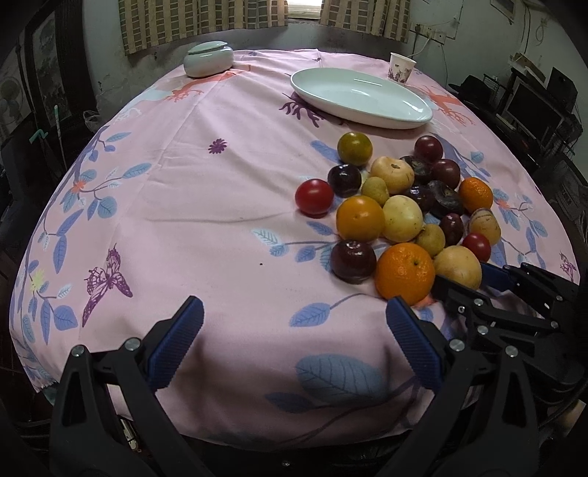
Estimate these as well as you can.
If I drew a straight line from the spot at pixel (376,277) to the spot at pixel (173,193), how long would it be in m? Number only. 0.200
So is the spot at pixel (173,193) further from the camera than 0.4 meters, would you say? nope
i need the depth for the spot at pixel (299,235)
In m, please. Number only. 0.180
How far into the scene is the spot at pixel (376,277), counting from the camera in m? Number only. 0.147
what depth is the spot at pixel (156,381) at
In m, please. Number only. 0.056
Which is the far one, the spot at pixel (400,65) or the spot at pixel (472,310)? spot at pixel (400,65)
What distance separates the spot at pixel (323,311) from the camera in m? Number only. 0.136
